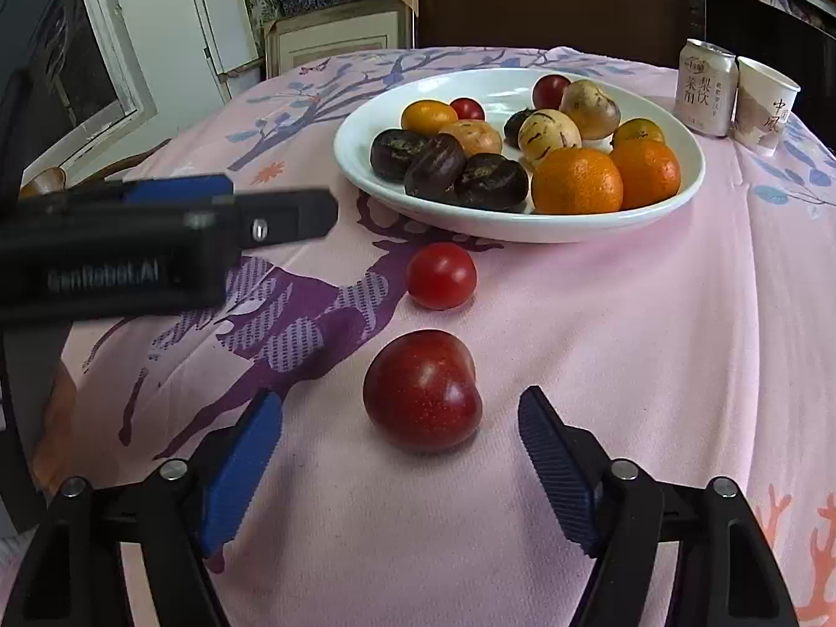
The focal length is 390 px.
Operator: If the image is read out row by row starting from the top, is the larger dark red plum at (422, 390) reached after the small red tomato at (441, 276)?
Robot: Yes.
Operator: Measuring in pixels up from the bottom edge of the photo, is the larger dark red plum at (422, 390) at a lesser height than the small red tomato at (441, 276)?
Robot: Yes.
